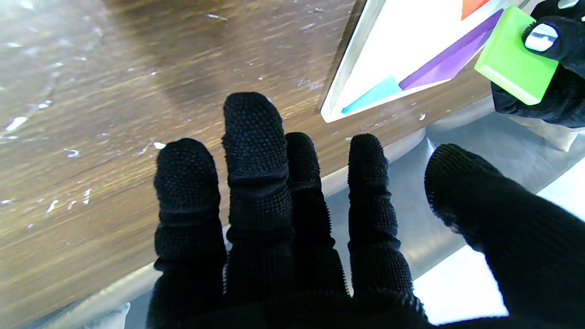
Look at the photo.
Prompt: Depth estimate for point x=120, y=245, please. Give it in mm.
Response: ~256 millimetres

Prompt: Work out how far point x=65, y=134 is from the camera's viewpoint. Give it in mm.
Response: ~109 millimetres

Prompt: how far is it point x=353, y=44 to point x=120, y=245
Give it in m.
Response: ~0.289 metres

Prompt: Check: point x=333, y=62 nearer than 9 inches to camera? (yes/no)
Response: yes

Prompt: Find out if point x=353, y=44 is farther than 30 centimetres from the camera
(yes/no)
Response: no

